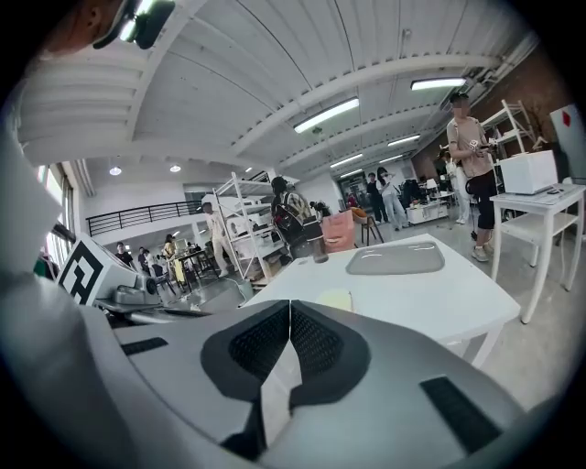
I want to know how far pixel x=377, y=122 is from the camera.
2.74m
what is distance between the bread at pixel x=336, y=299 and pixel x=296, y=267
0.47m
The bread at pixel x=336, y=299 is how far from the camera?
0.34m
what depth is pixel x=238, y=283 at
2.24m
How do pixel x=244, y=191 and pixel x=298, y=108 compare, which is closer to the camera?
pixel x=298, y=108
